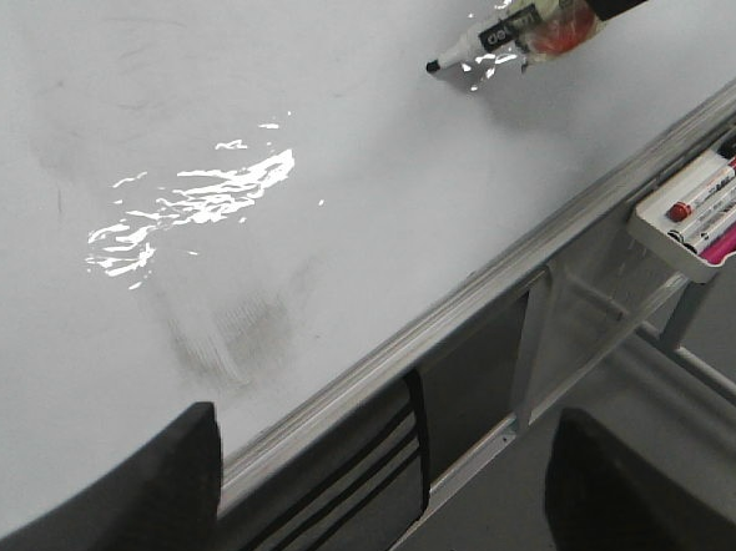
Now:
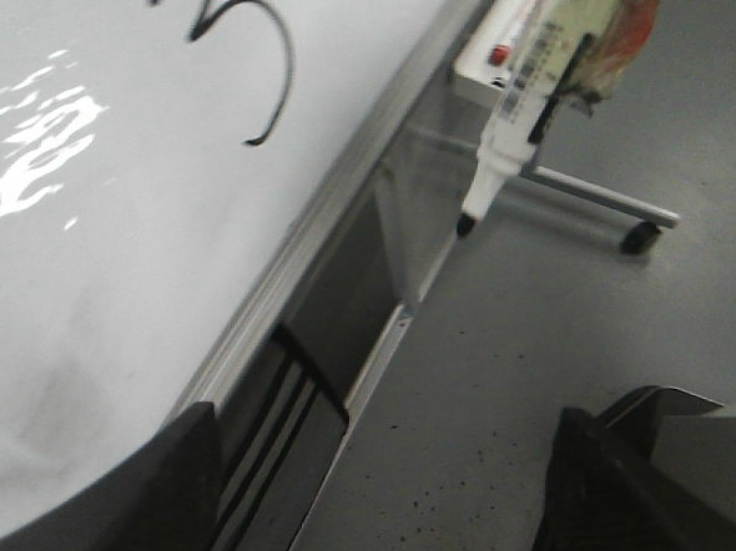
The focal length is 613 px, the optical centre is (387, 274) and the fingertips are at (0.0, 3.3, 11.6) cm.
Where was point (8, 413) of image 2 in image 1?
[228, 321]
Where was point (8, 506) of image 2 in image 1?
[196, 393]
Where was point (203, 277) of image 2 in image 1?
[394, 285]
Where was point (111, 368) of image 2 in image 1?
[306, 325]
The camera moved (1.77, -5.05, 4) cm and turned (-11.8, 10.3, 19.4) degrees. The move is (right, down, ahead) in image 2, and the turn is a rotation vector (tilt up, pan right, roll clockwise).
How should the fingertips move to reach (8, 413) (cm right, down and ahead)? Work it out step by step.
Match in image 1: (228, 321)
Lens distortion: small
With the camera's turn undone = (228, 321) rotated by (11.8, -10.3, -19.4) degrees = (111, 268)
Shift in y = 268 - 413 = -145 px
Pixels from centre = 268 - 274 = -6 px
Depth = (focal length * move down - pixels from centre * move ahead) / shift = (613 * (-5.05) - (-6) * 4) / (-145) = (-3095.65 - (-24)) / (-145) = -3071.65 / (-145) = 21.2 cm
Right of the camera ~ -13.0 cm
Down from the camera ~ 4.7 cm
Offset = (right, down, depth) - fingertips = (-13.0, 4.7, 21.2) - (0.0, 3.3, 11.6) = (-13.0, 1.4, 9.6) cm
Between the fingers? no
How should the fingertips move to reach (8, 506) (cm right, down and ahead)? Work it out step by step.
Match in image 1: (196, 393)
Lens distortion: small
With the camera's turn undone = (196, 393) rotated by (11.8, -10.3, -19.4) degrees = (109, 349)
Shift in y = 349 - 506 = -157 px
Pixels from centre = 349 - 274 = 75 px
Depth = (focal length * move down - pixels from centre * move ahead) / shift = (613 * (-5.05) - 75 * 4) / (-157) = (-3095.65 - 300) / (-157) = -3395.65 / (-157) = 21.6 cm
Right of the camera ~ -13.2 cm
Down from the camera ~ 8.1 cm
Offset = (right, down, depth) - fingertips = (-13.2, 8.1, 21.6) - (0.0, 3.3, 11.6) = (-13.2, 4.8, 10.0) cm
Between the fingers? no
